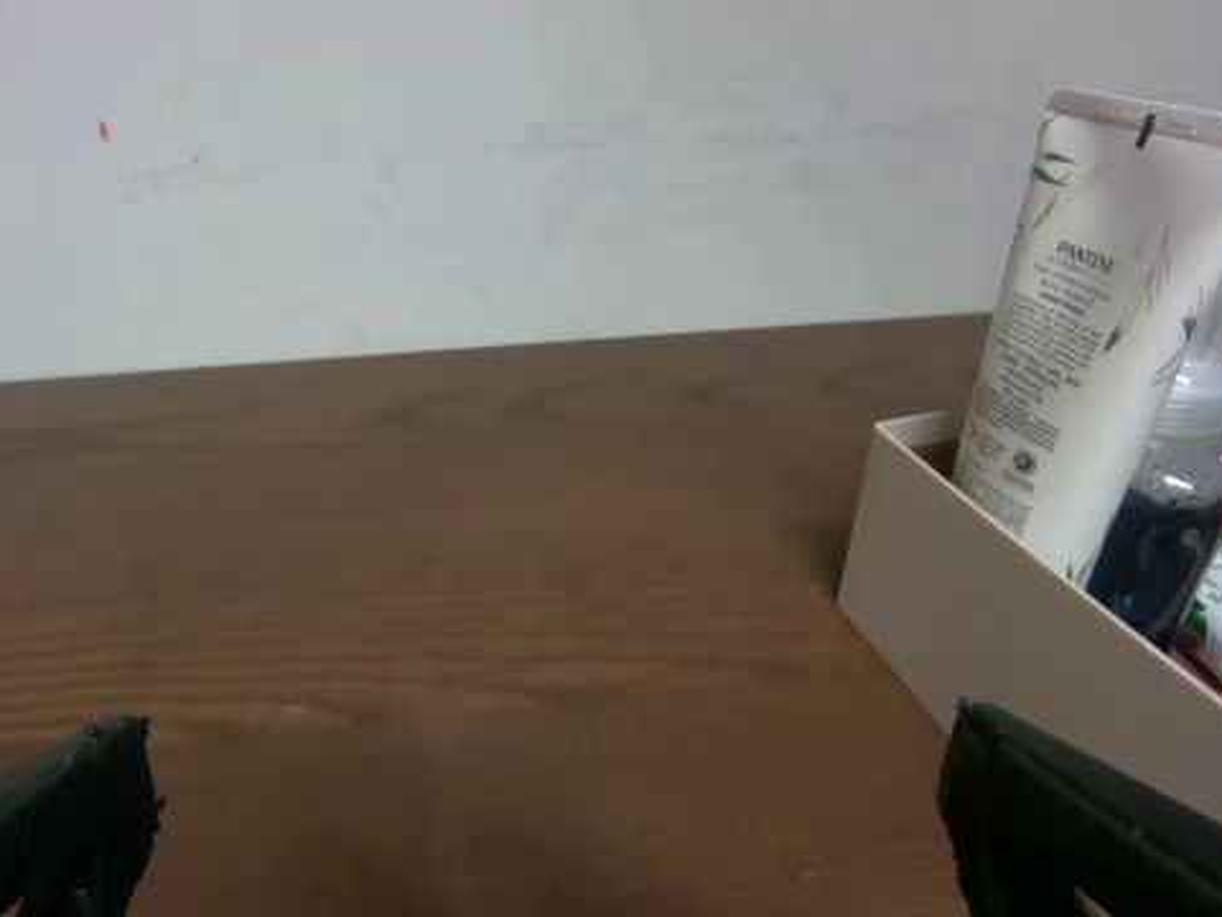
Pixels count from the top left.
Operator: From end to end, how long is the green-and-white toothpaste tube at column 1149, row 174, in inches?
Robot: 4.9 inches
Operator: Please report the distance between the lens and the green-and-white toothpaste tube at column 1149, row 174. Give it in inches.
Robot: 8.8 inches
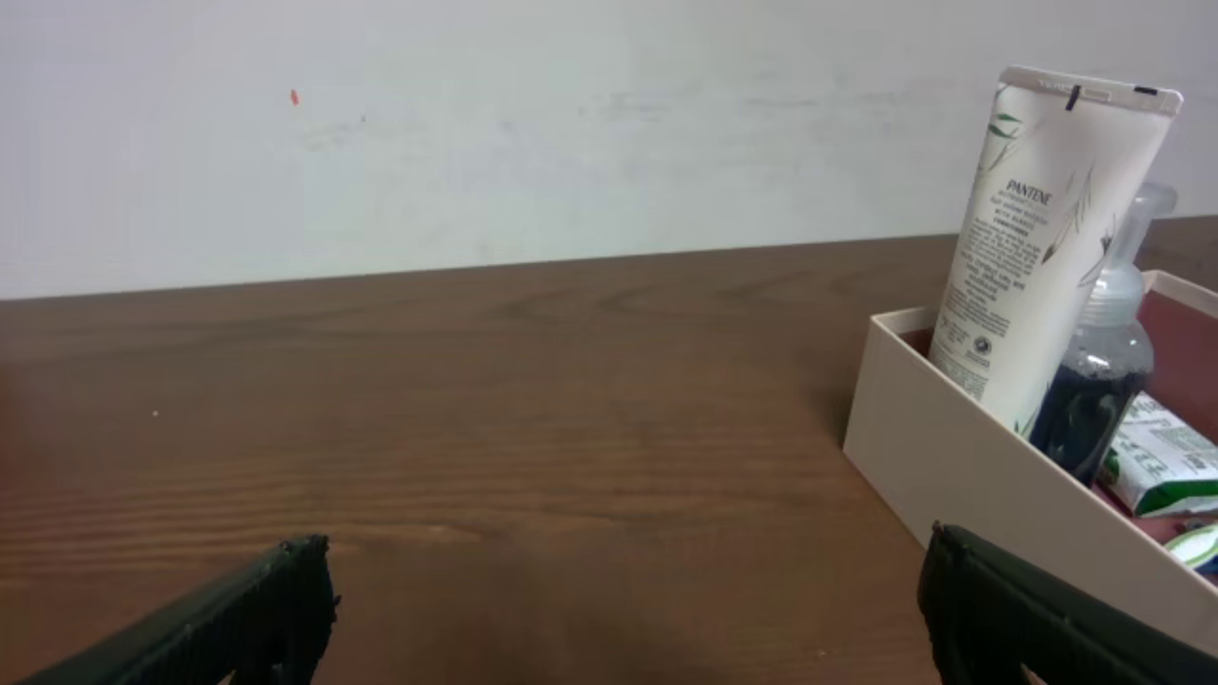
Operator: Please report the distance between the lens and the green-and-white packet at column 1161, row 465. Give it in inches.
Robot: 12.0 inches
